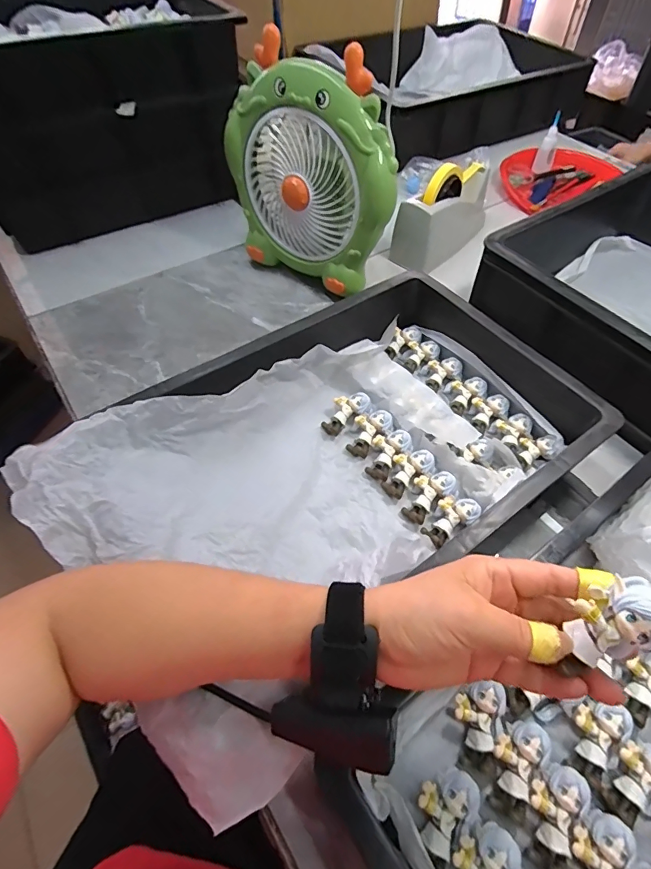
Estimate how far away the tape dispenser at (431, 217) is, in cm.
73.2
